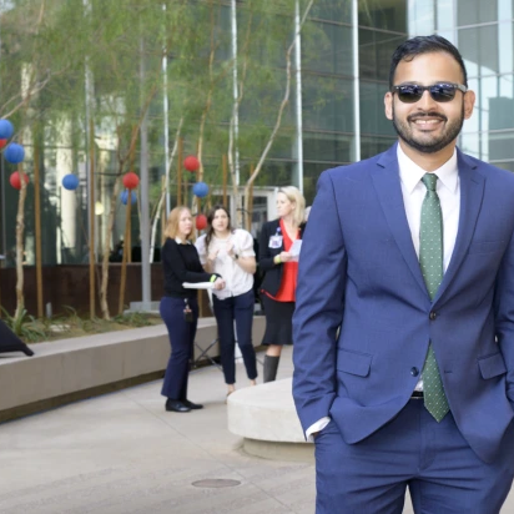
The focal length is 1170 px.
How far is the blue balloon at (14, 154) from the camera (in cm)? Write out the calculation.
Opposite edges: (14, 142), (14, 164)
Real size ≈ 26.1 cm
Apparent size = 164 - 142 = 22 px
Distance from the camera = focal length × real size / apparent size = 1170 × 26.1 / 22 = 1388.0 cm
